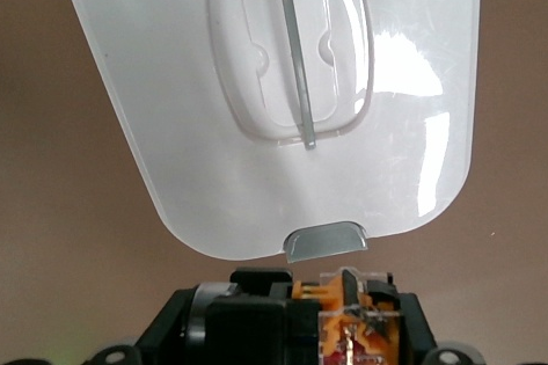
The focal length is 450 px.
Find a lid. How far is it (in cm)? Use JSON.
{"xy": [279, 22], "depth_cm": 26.9}
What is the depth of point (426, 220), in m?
0.353
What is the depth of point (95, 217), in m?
0.498
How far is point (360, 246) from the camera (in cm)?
35.2
